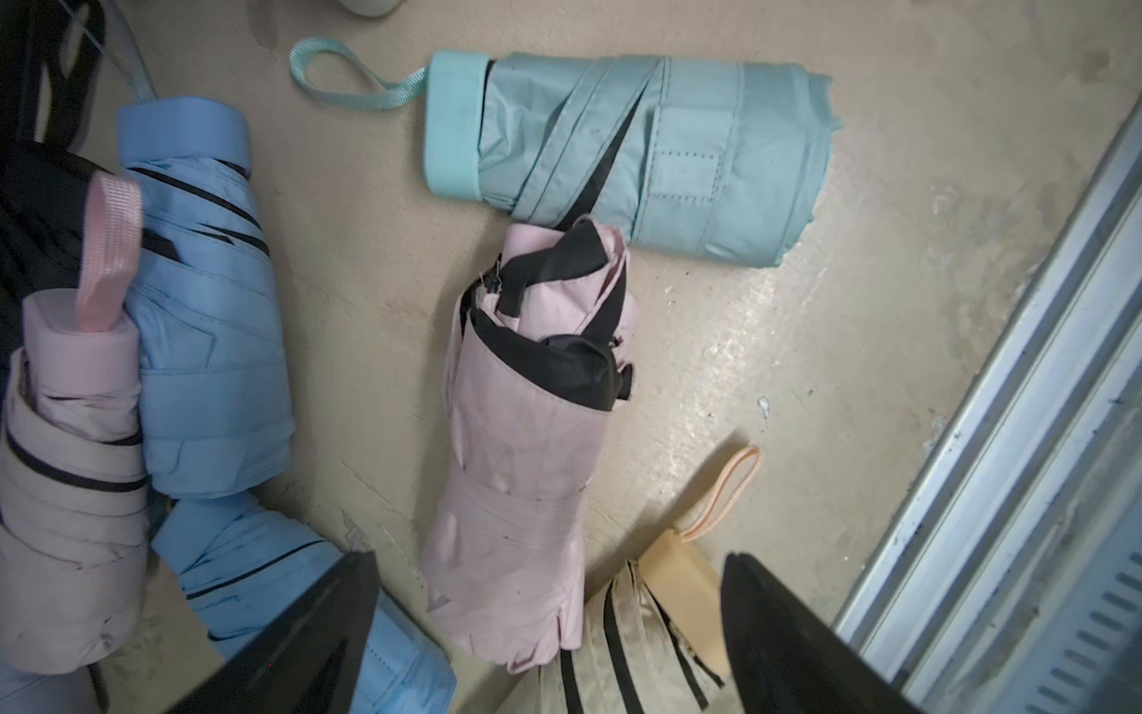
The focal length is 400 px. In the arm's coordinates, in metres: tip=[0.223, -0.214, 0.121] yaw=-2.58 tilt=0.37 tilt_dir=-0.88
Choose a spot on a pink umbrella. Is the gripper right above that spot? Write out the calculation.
Pink umbrella: pixel (524, 444)
Going straight down, the gripper lands at: (559, 480)
Offset right in the picture ≈ -0.012 m
Offset up in the picture ≈ 0.013 m
Picture right, in the arm's axes = (cos(yaw), sin(yaw)) = (cos(-2.58), sin(-2.58)) = (-0.846, -0.533)
Picture up, in the arm's axes = (-sin(yaw), cos(yaw)) = (0.533, -0.846)
Move = offset right · picture right + offset up · picture up = -0.012 · (-0.846, -0.533) + 0.013 · (0.533, -0.846) = (0.017, -0.005) m
Target = tip + move = (0.223, -0.214) + (0.017, -0.005) = (0.240, -0.219) m
Length of the move = √(0.017² + (-0.005)²) = 0.018 m
Lined up (within 0.02 m)? 0.018 < 0.02, so yes
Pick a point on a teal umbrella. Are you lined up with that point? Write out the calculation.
Teal umbrella: pixel (649, 156)
Going straight down, the gripper lands at: (559, 480)
Offset right in the picture ≈ 0.033 m
Offset up in the picture ≈ 0.111 m
Picture right, in the arm's axes = (cos(yaw), sin(yaw)) = (cos(-2.58), sin(-2.58)) = (-0.846, -0.533)
Picture up, in the arm's axes = (-sin(yaw), cos(yaw)) = (0.533, -0.846)
Move = offset right · picture right + offset up · picture up = 0.033 · (-0.846, -0.533) + 0.111 · (0.533, -0.846) = (0.031, -0.111) m
Target = tip + move = (0.223, -0.214) + (0.031, -0.111) = (0.254, -0.325) m
Length of the move = √(0.031² + (-0.111)²) = 0.115 m
Lined up (within 0.02 m)? 0.115 ≥ 0.02, so no
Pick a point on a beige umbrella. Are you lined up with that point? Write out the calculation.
Beige umbrella: pixel (637, 632)
Going straight down, the gripper lands at: (559, 480)
Offset right in the picture ≈ 0.035 m
Offset up in the picture ≈ -0.078 m
Picture right, in the arm's axes = (cos(yaw), sin(yaw)) = (cos(-2.58), sin(-2.58)) = (-0.846, -0.533)
Picture up, in the arm's axes = (-sin(yaw), cos(yaw)) = (0.533, -0.846)
Move = offset right · picture right + offset up · picture up = 0.035 · (-0.846, -0.533) + (-0.078) · (0.533, -0.846) = (-0.071, 0.047) m
Target = tip + move = (0.223, -0.214) + (-0.071, 0.047) = (0.152, -0.167) m
Length of the move = √((-0.071)² + 0.047²) = 0.085 m
Lined up (within 0.02 m)? 0.085 ≥ 0.02, so no
